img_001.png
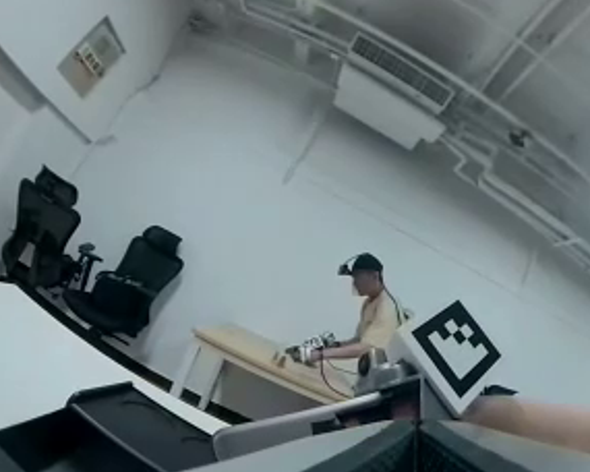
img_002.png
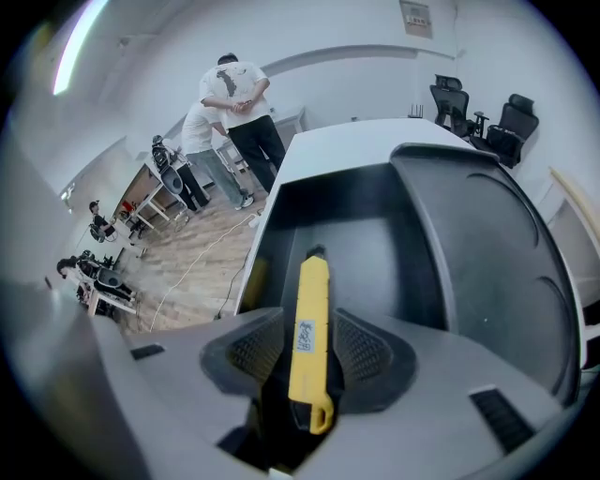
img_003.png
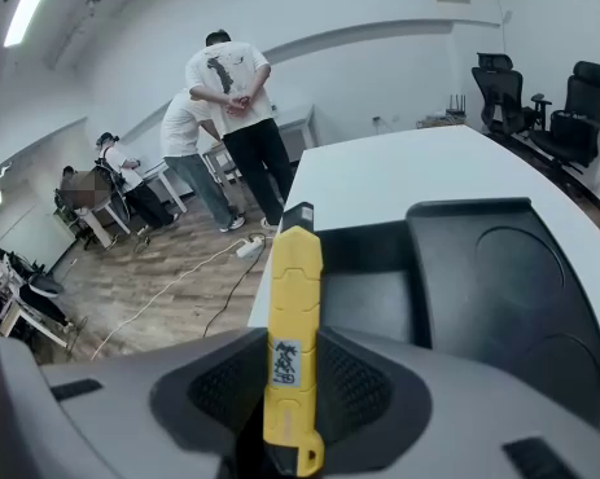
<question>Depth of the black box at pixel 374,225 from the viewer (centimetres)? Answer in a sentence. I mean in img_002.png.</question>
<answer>The black box at pixel 374,225 is at a depth of 15 cm.</answer>
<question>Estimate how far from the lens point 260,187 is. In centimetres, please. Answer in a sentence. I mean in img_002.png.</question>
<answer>The camera sees point 260,187 at a depth of 193 cm.</answer>
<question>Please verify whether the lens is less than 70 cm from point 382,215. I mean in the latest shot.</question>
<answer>yes</answer>
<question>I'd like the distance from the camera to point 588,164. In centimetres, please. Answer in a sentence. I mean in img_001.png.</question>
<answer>Seen from the camera, point 588,164 lies at a depth of 226 cm.</answer>
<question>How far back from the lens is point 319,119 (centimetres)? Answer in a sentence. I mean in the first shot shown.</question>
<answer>The picture puts point 319,119 at a depth of 302 cm.</answer>
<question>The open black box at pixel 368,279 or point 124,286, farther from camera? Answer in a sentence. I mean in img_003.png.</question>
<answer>When the open black box at pixel 368,279 and point 124,286 are compared by camera distance, the farther is point 124,286.</answer>
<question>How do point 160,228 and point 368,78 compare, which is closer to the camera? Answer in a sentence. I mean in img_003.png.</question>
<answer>When point 160,228 and point 368,78 are compared by distance to the camera, the closer is point 368,78.</answer>
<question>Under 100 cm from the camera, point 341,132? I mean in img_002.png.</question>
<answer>yes</answer>
